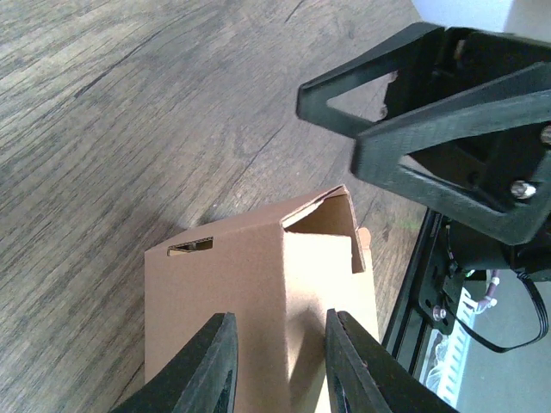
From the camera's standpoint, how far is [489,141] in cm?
14.2

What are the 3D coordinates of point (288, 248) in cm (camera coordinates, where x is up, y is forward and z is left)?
(-1.1, 9.2, -0.3)

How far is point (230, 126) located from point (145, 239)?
101mm

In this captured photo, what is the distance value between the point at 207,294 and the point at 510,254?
31.9 centimetres

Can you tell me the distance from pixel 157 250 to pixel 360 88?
268 millimetres

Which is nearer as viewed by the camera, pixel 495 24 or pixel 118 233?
pixel 118 233

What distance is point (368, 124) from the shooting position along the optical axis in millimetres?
172

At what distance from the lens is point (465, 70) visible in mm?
152

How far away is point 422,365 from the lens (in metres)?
0.33

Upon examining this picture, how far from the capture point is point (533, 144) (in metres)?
0.11

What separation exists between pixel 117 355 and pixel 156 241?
0.212ft

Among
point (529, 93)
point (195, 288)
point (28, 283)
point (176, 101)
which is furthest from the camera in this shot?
point (176, 101)

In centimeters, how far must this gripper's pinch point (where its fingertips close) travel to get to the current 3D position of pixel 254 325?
0.8

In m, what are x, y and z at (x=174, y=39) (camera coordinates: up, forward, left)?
(0.117, 0.229, 0.072)

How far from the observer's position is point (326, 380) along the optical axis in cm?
9.5

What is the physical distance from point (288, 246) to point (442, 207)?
0.07 m

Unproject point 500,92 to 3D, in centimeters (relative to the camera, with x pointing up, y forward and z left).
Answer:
(3.6, 10.2, -6.8)

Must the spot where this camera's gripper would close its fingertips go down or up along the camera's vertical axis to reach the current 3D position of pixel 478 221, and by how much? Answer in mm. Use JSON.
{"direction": "up", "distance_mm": 30}

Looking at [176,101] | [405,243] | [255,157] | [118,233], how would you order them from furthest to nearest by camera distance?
[405,243]
[255,157]
[176,101]
[118,233]

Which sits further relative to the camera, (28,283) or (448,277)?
(448,277)

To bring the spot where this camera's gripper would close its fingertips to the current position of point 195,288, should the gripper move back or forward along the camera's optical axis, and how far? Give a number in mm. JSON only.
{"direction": "forward", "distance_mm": 34}

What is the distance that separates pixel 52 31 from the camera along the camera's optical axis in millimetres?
185

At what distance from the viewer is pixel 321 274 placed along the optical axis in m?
0.10

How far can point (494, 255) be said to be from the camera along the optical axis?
13.00 inches

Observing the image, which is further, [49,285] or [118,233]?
[118,233]

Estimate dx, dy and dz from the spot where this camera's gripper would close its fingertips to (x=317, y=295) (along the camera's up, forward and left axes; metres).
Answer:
(0.010, 0.002, -0.010)

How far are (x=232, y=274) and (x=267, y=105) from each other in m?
0.19
